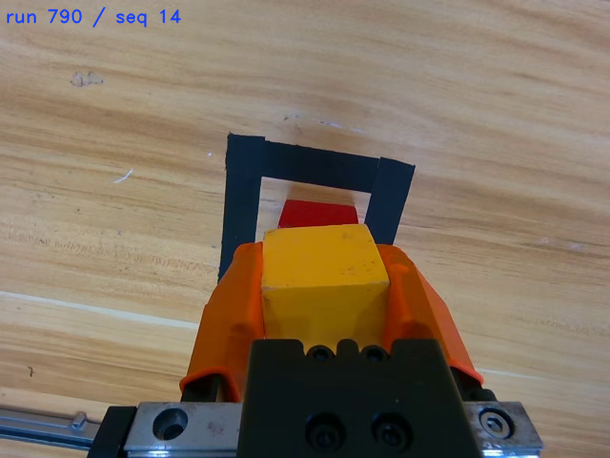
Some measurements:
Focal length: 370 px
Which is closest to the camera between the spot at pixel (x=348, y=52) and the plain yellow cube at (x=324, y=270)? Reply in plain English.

Comparing how far the spot at pixel (x=348, y=52) and the plain yellow cube at (x=324, y=270) are from the camera, the nearer is the plain yellow cube at (x=324, y=270).

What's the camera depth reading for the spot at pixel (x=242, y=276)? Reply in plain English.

The distance from the camera to the spot at pixel (x=242, y=276) comes out to 4.6 inches.

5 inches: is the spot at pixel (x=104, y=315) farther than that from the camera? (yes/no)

Yes.

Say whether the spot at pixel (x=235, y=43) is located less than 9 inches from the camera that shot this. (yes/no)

Yes.

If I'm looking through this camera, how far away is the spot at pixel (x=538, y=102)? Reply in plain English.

The spot at pixel (x=538, y=102) sits 7.3 inches from the camera.

